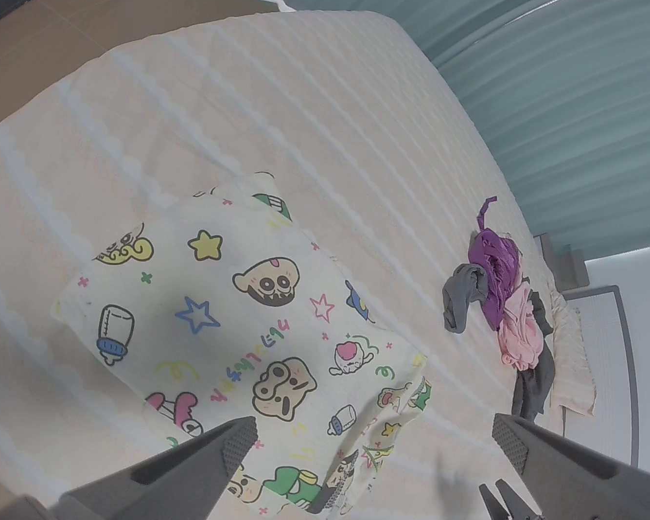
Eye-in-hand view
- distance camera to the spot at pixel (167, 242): 6 inches.
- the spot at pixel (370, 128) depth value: 17 inches.
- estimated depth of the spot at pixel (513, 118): 41 inches.
